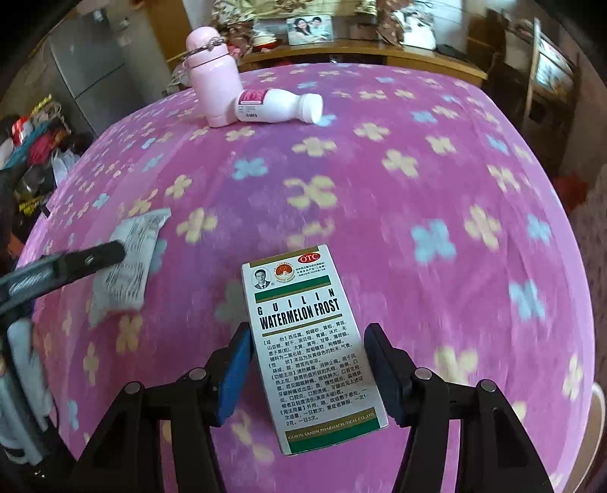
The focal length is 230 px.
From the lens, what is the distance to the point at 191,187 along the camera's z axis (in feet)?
0.734

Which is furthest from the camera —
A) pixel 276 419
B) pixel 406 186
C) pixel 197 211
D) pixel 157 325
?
pixel 197 211

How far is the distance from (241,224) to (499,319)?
21.1 cm

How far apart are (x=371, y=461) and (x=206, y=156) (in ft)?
1.104

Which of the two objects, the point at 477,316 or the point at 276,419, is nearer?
the point at 276,419

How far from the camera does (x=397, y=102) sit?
26.8cm

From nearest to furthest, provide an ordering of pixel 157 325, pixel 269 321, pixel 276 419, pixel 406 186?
pixel 276 419 < pixel 269 321 < pixel 157 325 < pixel 406 186

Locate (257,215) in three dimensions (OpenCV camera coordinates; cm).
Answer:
(-4.0, -4.4, 18.7)

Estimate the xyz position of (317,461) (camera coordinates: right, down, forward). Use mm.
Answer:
(6, 109, 99)

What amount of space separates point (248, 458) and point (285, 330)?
9.1 centimetres

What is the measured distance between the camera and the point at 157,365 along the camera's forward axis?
0.451ft

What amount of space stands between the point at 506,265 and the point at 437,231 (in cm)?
6.7

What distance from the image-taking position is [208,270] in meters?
0.169

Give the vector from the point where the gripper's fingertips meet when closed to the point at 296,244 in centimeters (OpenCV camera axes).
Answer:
(-0.8, -5.4, 3.9)

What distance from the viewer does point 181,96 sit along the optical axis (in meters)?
0.491

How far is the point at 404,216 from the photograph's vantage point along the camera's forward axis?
6.56 inches

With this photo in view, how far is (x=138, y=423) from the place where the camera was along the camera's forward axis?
43 millimetres

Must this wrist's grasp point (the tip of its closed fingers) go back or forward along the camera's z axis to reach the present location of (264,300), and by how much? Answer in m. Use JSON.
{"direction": "back", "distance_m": 0.020}

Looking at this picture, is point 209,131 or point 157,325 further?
point 209,131

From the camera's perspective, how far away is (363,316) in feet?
0.448

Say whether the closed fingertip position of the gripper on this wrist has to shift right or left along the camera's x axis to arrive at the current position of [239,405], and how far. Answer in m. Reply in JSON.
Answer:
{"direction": "left", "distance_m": 0.041}

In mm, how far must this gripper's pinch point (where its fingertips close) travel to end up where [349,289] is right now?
39

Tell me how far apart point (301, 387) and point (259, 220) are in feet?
0.446

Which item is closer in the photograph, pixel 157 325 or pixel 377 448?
pixel 377 448

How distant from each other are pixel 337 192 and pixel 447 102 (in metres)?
0.318

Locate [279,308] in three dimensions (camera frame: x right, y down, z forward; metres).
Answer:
(-0.012, 0.018, 0.106)

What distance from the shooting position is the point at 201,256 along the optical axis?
0.176 meters
